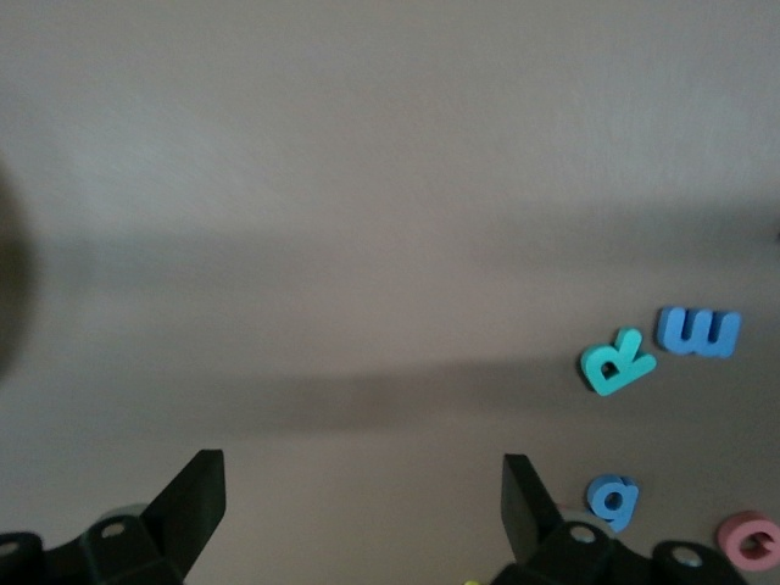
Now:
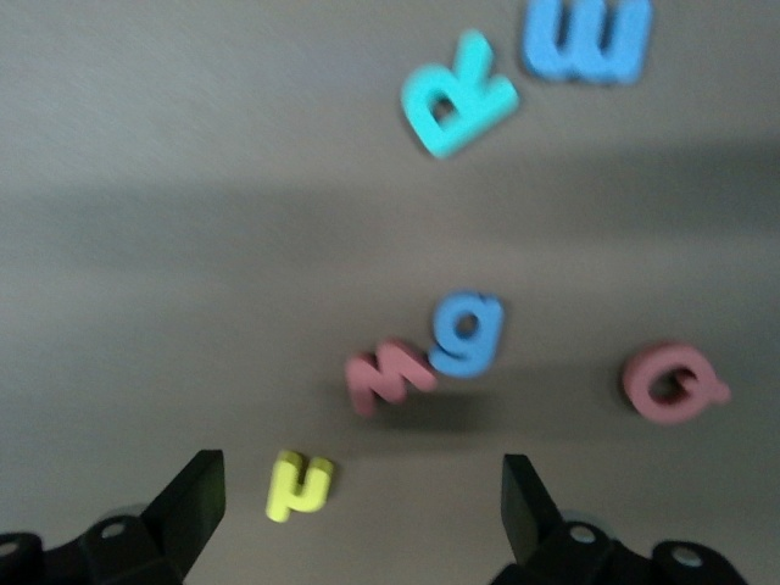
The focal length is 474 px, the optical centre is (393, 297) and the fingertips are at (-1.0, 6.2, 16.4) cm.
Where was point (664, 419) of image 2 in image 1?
[750, 568]
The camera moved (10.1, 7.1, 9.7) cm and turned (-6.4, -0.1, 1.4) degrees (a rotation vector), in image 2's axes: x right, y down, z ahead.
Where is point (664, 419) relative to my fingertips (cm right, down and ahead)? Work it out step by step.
Same point in image 1: (750, 568)
Lens distortion: small
With the camera's turn undone = (750, 568) rotated by (6.4, 0.1, -1.4) degrees = (738, 494)
Parallax in y = 494 − 419 = 75 px
Pixels from centre = 494 − 297 = 197 px
Depth = (focal length × move down − pixels from centre × move ahead) / parallax = (474 × 7.1 − 197 × 9.7) / 75 = (3365.4 − 1910.9) / 75 = 1454.5 / 75 = 19.4 cm
Right of the camera ≈ 11.2 cm
Down from the camera ≈ 5.1 cm
From the fingertips = (right, down, depth) − fingertips = (11.2, 5.1, 19.4) − (-1.0, 6.2, 16.4) = (12.2, -1.1, 3.0) cm
Would the fingertips close on that exact spot? no
